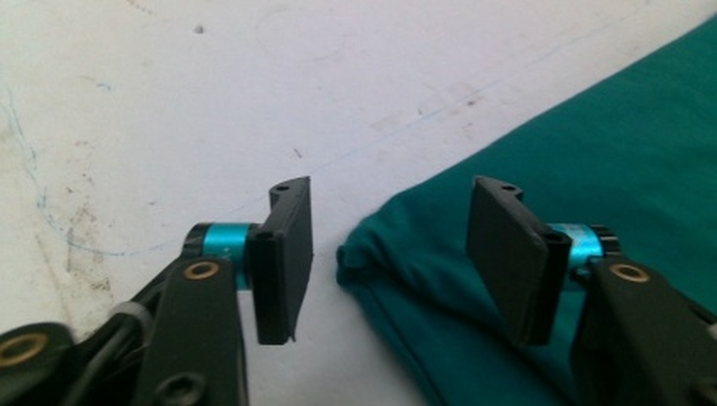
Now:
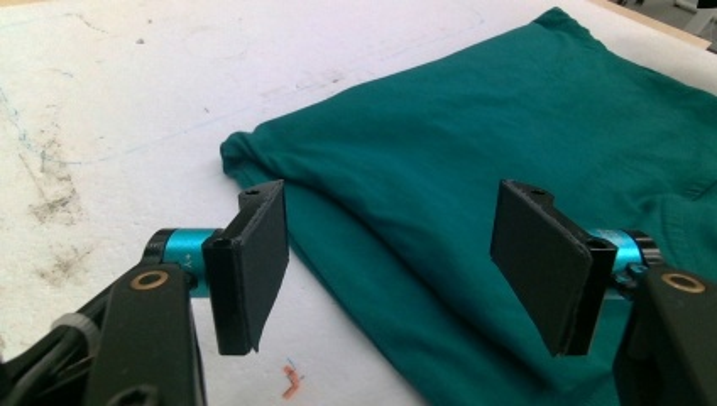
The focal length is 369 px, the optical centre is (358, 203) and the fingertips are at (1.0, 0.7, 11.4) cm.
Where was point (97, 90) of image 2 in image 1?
[144, 114]
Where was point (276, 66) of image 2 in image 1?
[386, 76]
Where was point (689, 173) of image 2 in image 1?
out of view
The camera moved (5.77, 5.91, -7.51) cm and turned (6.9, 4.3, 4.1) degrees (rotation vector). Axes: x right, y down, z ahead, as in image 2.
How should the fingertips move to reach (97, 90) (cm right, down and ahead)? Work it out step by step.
Same point in image 1: (144, 114)
Lens distortion: small
With the camera's turn undone = (144, 114) rotated by (-6.9, -4.3, -4.1) degrees = (105, 174)
Shift in y = 174 - 90 = 84 px
Pixels from centre = 174 - 203 = -29 px
Depth = (focal length * move down - pixels from centre * move ahead) / shift = (369 * 5.91 - (-29) * (-7.51)) / 84 = (2180.79 - 217.79) / 84 = 1963 / 84 = 23.4 cm
Right of the camera: about -16.8 cm
Down from the camera: about -7.2 cm
From the fingertips = (right, down, depth) - fingertips = (-16.8, -7.2, 23.4) - (1.0, 0.7, 11.4) = (-17.8, -7.9, 12.0) cm
Between the fingers? no
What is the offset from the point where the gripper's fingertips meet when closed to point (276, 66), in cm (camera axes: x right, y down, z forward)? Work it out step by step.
Same point in image 1: (386, 76)
Lens distortion: small
With the camera's turn undone = (386, 76) rotated by (-6.9, -4.3, -4.1) degrees = (351, 124)
Shift in x = 351 - 276 = 75 px
Pixels from centre = 351 - 358 = -7 px
Depth = (focal length * move right - pixels from centre * move ahead) / shift = (369 * 5.77 - (-7) * (-7.51)) / 75 = (2129.13 - 52.57) / 75 = 2076.56 / 75 = 27.7 cm
Right of the camera = (x - centre x) * depth / focal length = (276 - 358) * 27.7 / 369 = -6.2 cm
Down from the camera = (y - centre y) * depth / focal length = (66 - 203) * 27.7 / 369 = -10.3 cm
From the fingertips = (right, down, depth) - fingertips = (-6.2, -10.3, 27.7) - (1.0, 0.7, 11.4) = (-7.2, -11.0, 16.3) cm
Between the fingers? no
